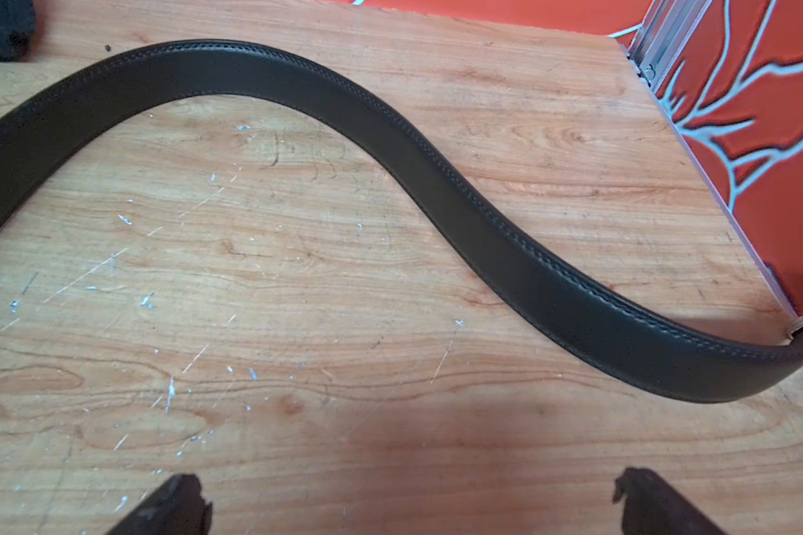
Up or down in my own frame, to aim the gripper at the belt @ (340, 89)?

Move the gripper up.

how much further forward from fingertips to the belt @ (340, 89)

210 mm along the approach axis.

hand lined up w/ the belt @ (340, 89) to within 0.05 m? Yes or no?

No.

